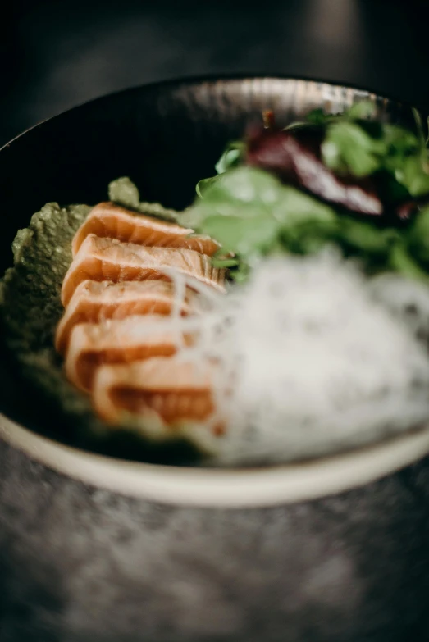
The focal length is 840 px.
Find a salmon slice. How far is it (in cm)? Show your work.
Location: (134, 264)
Endpoints: (69, 267), (223, 270)
Apparent size = √((223 − 69)² + (270 − 267)²) = 154 px
Actual size ≈ 6.0 cm
Distance = focal length × actual size / apparent size = 840 × 6.0 / 154 = 32.7 cm
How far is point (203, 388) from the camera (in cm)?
28.8
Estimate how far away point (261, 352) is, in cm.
28.9
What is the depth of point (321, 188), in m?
0.300
